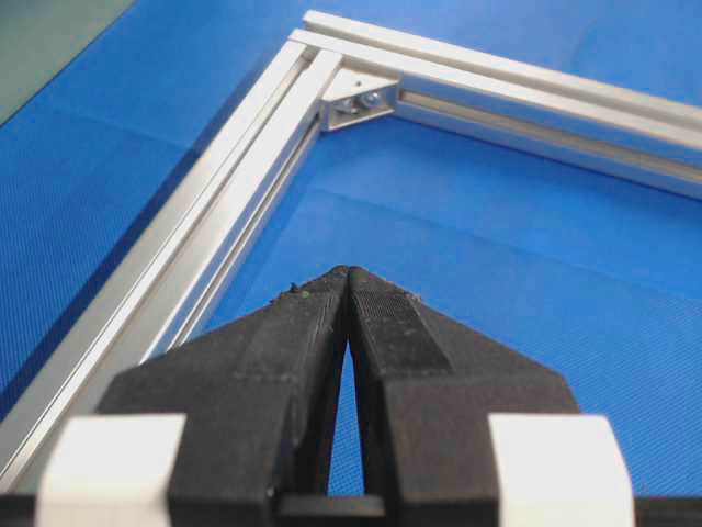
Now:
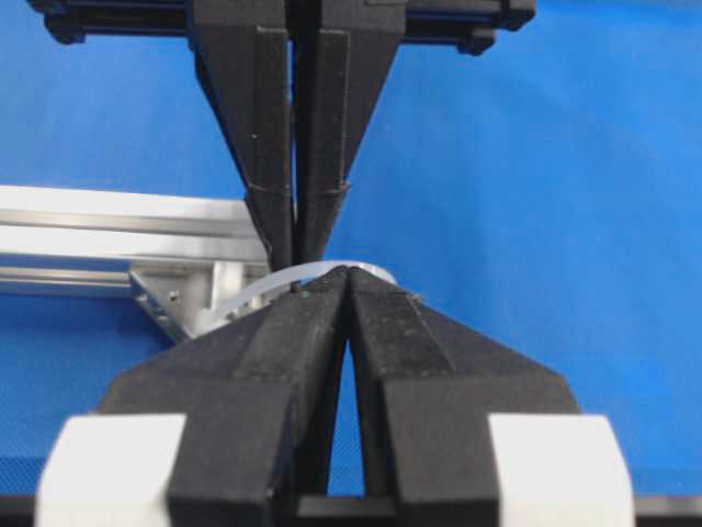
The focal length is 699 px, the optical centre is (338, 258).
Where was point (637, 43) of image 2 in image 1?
out of view
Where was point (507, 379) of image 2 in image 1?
on the gripper
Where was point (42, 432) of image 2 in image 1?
[694, 282]
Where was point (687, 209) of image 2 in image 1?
out of view
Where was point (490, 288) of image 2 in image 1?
out of view
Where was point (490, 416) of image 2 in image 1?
on the gripper
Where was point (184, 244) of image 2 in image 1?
out of view
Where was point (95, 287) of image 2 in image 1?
out of view
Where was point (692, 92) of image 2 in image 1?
out of view
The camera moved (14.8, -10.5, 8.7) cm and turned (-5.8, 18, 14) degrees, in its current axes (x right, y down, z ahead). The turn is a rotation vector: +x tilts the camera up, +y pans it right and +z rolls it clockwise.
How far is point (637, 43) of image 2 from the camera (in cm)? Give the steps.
Same point in image 1: out of view, so can't triangulate
Estimated depth ≈ 41.9 cm
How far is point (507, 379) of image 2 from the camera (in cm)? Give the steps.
Same point in image 1: it moves with the camera, so can't triangulate
Estimated depth ≈ 7.4 cm
